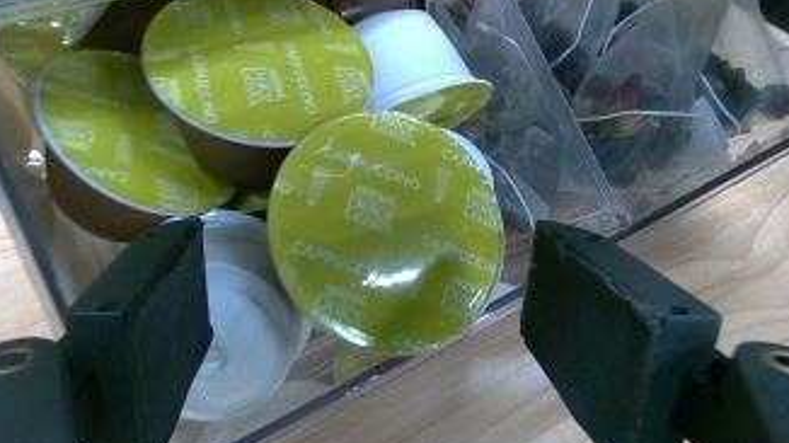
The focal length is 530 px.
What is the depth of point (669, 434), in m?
0.076
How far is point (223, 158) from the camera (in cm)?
12.2
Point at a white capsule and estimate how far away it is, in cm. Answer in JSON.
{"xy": [245, 325], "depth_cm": 11.2}
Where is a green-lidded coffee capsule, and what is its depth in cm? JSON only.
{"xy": [386, 250], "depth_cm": 10.8}
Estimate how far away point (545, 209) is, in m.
0.163
